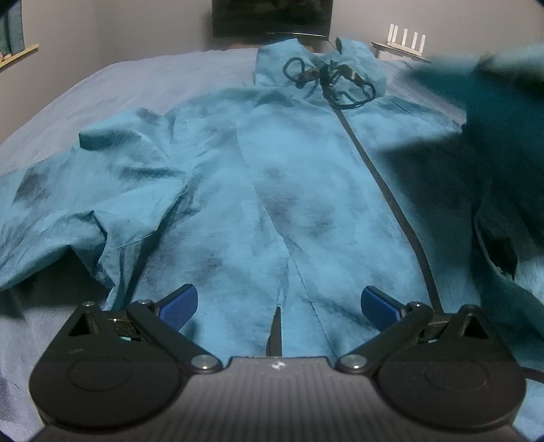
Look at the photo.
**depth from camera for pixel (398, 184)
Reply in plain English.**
Depth: 12.3 in.

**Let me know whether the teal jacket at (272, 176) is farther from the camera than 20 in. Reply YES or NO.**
NO

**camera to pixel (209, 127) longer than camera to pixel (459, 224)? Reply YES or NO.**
YES

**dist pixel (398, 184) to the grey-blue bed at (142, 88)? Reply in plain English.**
Approximately 22.7 in.

